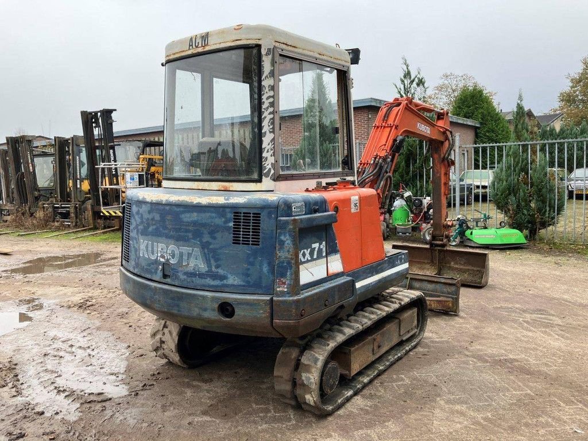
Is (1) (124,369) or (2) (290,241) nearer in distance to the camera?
(2) (290,241)

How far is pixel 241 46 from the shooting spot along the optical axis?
3.86m

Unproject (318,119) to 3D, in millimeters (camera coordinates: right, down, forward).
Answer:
(202, -834, 4375)

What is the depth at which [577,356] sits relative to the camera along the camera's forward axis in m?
5.08

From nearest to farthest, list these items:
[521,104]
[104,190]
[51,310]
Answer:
[51,310], [521,104], [104,190]

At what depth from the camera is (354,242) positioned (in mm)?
4355

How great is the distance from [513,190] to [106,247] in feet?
31.2

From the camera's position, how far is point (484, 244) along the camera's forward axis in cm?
1094

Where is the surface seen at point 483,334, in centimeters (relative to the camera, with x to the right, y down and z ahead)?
(207, 125, 578)

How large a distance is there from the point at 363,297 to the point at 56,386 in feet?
9.19

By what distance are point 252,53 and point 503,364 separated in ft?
11.7

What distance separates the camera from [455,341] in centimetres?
559

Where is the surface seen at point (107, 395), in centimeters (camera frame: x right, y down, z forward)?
(-157, 147, 445)

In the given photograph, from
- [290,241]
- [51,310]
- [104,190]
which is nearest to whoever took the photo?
[290,241]

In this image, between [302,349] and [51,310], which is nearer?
[302,349]

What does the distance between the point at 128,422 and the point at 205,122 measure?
7.71 feet

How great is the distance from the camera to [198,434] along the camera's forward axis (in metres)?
3.76

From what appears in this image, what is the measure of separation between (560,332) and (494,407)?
225 cm

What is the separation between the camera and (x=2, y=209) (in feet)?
63.2

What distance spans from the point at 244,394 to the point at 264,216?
1722 mm

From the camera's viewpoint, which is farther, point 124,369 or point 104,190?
point 104,190

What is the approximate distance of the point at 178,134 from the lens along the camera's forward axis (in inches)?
168

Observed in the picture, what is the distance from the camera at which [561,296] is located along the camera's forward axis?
24.1 feet
